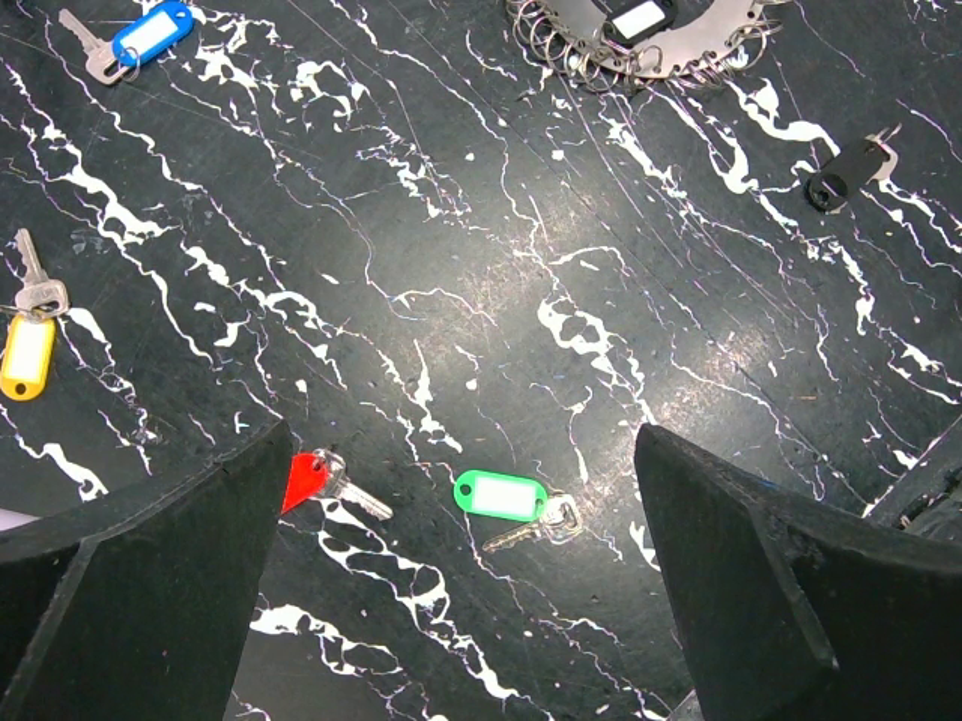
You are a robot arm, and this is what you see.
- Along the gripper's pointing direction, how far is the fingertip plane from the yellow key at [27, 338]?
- 128 mm.
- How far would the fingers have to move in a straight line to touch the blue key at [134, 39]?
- 325 mm.
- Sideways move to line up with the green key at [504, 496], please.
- Right by 20 mm.
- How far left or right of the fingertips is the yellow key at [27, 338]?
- Left by 235 mm.
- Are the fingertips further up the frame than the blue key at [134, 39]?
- No.
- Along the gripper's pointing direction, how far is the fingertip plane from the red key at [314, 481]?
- 69 mm.
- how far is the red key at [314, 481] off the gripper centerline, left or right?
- Left by 79 mm.
